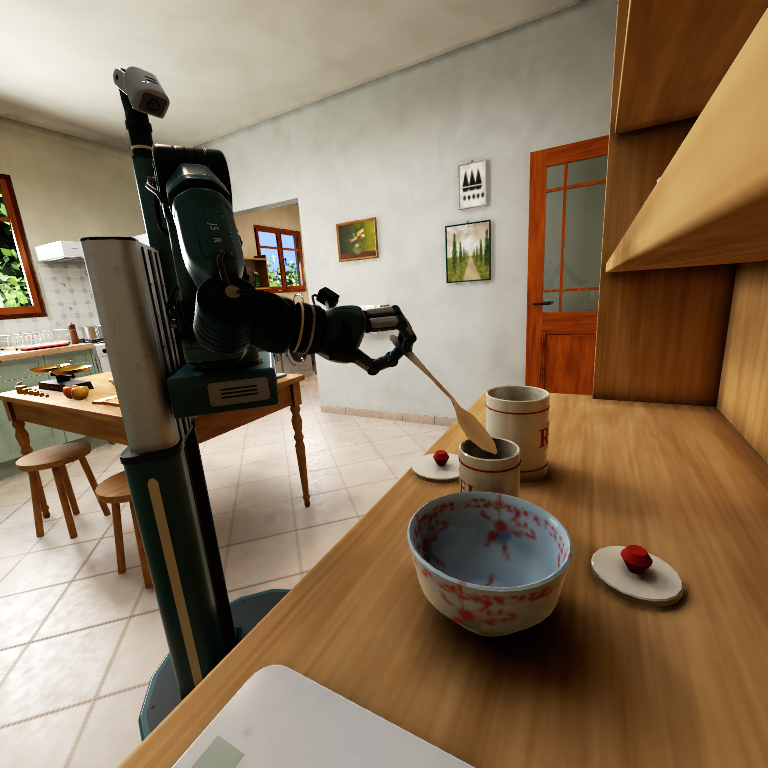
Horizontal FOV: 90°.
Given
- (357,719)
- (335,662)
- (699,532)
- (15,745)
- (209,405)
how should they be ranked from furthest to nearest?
(15,745), (209,405), (699,532), (335,662), (357,719)

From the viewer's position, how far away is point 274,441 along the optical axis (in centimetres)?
323.8

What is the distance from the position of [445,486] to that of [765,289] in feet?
1.96

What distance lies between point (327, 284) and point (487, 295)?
1.49 metres

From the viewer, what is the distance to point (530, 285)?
259.9cm

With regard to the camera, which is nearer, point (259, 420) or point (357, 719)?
point (357, 719)

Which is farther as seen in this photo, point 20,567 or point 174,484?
point 20,567

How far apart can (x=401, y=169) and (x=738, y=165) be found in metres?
3.37

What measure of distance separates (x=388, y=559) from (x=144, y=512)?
582 millimetres

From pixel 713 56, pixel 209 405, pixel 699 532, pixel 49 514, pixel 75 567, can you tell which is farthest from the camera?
pixel 49 514

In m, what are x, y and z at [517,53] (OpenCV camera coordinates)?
(0.856, -2.119, 2.456)

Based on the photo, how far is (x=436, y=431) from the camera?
321.5 centimetres

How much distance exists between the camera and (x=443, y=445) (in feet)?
2.31

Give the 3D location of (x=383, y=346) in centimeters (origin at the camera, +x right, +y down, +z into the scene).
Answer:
(-0.4, -33.7, 343.8)

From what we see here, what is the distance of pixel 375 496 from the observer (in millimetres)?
2261

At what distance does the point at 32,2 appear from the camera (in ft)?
6.50

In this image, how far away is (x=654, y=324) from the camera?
822 mm

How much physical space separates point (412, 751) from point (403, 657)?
7.8 centimetres

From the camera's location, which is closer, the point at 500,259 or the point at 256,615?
the point at 256,615

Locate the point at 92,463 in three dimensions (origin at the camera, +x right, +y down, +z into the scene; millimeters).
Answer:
(-2309, 630, 3035)

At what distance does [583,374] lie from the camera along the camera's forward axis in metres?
2.58

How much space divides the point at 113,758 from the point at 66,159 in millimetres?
4458

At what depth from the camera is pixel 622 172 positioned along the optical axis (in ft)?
2.58
